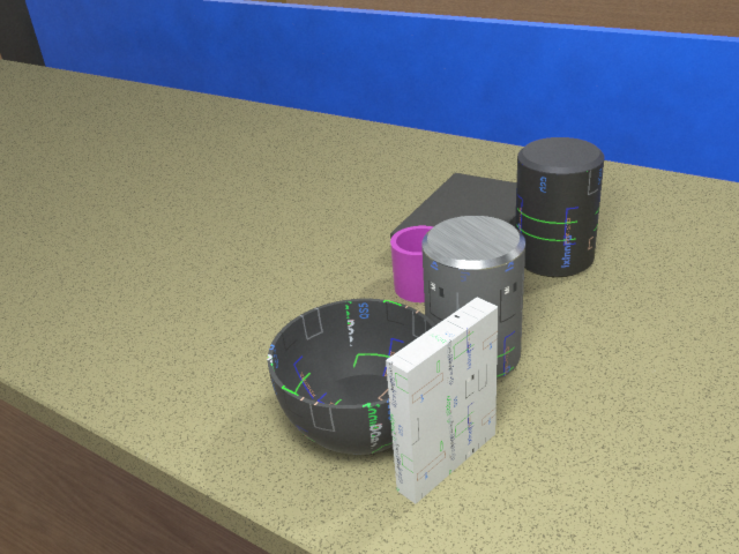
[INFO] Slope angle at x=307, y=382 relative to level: 59 deg
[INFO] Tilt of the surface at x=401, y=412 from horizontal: 90 deg
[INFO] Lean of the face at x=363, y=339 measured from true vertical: 18 deg
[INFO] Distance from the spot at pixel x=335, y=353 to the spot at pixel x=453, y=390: 14 centimeters
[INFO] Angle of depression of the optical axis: 32 deg
